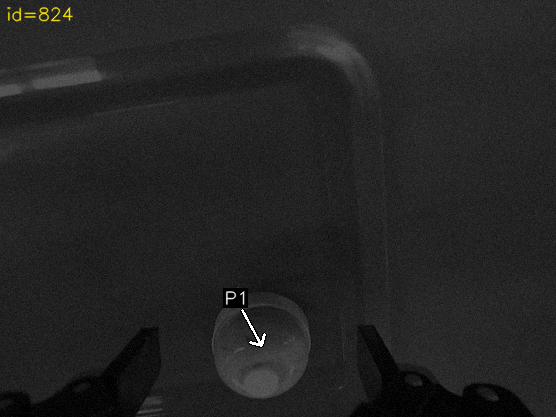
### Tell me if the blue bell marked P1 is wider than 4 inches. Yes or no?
No.

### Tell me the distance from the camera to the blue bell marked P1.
7.5 inches.

